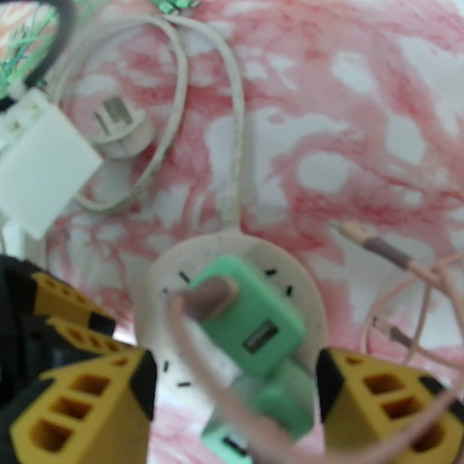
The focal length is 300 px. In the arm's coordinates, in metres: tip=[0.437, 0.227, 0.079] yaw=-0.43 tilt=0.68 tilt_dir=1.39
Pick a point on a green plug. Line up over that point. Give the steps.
Green plug: pixel (255, 325)
Where the gripper would land: (254, 352)
Error right in the image ≈ 0.000 m
Error up in the image ≈ 0.011 m
Image right, in the arm's axes = (cos(yaw), sin(yaw)) = (cos(-0.43), sin(-0.43)) = (0.909, -0.417)
Image up, in the arm's axes = (-sin(yaw), cos(yaw)) = (0.417, 0.909)
Move = error right · image right + error up · image up = 0.000 · (0.909, -0.417) + 0.011 · (0.417, 0.909) = (0.005, 0.010) m
Target = tip + move = (0.437, 0.227) + (0.005, 0.010) = (0.442, 0.237) m
Distance to move = √(0.005² + 0.010²) = 0.011 m
Lined up before the move (within 0.02 m)? 0.011 < 0.02, so yes
